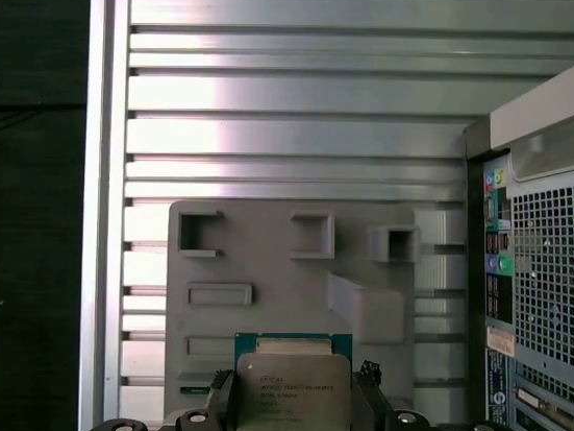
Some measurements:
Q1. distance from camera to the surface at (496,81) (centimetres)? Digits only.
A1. 38.8

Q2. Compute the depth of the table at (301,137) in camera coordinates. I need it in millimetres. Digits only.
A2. 377

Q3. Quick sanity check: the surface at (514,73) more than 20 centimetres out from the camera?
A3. yes

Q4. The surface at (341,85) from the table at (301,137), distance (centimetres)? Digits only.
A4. 6.0

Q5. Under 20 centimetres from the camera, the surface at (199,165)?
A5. no

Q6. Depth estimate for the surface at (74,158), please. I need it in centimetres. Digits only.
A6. 119.2

